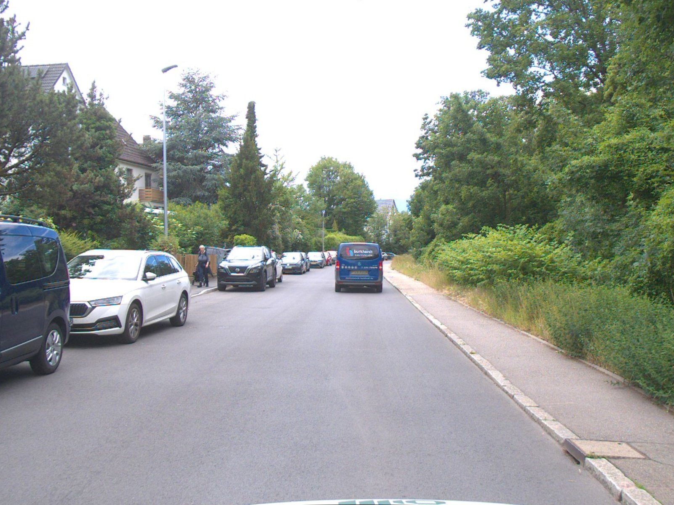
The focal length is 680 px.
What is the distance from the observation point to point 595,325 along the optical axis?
8029mm

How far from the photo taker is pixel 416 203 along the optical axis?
229ft

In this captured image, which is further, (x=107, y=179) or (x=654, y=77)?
(x=107, y=179)

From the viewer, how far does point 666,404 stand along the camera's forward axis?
6.72 metres

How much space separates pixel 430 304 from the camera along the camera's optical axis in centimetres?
1978

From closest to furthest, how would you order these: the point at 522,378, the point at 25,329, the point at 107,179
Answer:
the point at 25,329, the point at 522,378, the point at 107,179

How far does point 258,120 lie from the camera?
69.3 meters

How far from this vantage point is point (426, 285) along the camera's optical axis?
97.9 ft

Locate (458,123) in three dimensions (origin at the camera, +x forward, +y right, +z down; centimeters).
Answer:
(3759, 676, -687)

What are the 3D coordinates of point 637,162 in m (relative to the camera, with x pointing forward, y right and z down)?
(15.82, 7.09, -2.02)

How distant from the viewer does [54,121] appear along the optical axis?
578 inches

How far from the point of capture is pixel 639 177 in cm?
1550

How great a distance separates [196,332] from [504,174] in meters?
25.1

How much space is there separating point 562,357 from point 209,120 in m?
55.2

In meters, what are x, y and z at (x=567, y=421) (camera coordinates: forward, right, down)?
(6.17, 2.11, 1.47)

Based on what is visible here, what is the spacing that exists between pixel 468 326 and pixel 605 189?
18.7ft

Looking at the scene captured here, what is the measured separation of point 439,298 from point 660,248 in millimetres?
9893

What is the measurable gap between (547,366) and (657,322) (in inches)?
57.4

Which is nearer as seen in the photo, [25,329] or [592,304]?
[25,329]

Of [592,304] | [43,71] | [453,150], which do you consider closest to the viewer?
[592,304]

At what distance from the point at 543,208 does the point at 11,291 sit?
116 ft

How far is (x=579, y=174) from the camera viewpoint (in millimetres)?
16732

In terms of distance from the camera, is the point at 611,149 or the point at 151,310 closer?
the point at 151,310
